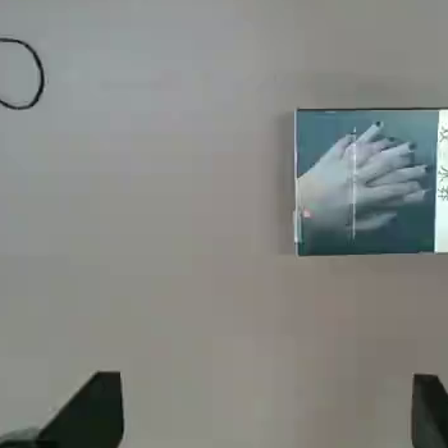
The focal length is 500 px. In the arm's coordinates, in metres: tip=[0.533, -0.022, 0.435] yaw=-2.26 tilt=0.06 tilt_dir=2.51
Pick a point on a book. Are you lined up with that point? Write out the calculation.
Book: pixel (387, 178)
Going straight down, the gripper lands at: (294, 199)
Offset right in the image ≈ 0.105 m
Offset up in the image ≈ 0.022 m
Image right, in the arm's axes = (cos(yaw), sin(yaw)) = (cos(-2.26), sin(-2.26)) = (-0.636, -0.772)
Image up, in the arm's axes = (-sin(yaw), cos(yaw)) = (0.772, -0.636)
Move = offset right · image right + offset up · image up = 0.105 · (-0.636, -0.772) + 0.022 · (0.772, -0.636) = (-0.050, -0.095) m
Goal = tip + move = (0.533, -0.022) + (-0.050, -0.095) = (0.483, -0.117) m
Length of the move = √((-0.050)² + (-0.095)²) = 0.107 m
Lined up (within 0.02 m)? 0.107 ≥ 0.02, so no
